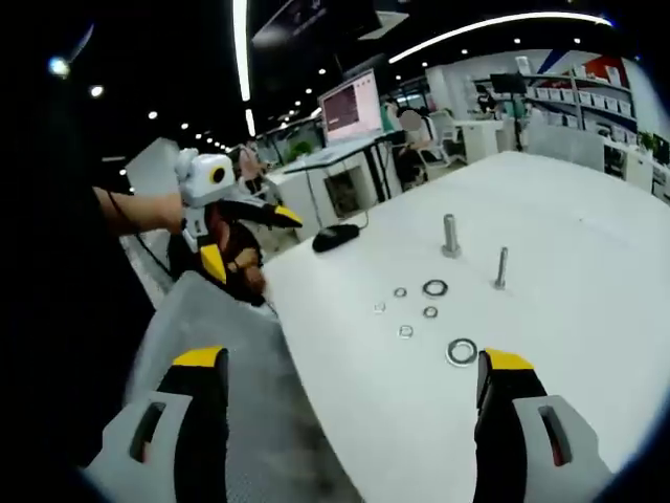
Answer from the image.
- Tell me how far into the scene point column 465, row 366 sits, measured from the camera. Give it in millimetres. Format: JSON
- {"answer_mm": 180}
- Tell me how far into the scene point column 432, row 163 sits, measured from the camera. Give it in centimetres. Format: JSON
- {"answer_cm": 206.3}
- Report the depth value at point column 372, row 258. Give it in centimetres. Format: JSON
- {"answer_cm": 39.7}
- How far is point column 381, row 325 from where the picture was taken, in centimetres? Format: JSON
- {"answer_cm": 26.6}
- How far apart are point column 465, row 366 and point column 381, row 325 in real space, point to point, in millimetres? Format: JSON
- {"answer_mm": 117}
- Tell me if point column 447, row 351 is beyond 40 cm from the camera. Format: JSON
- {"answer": false}
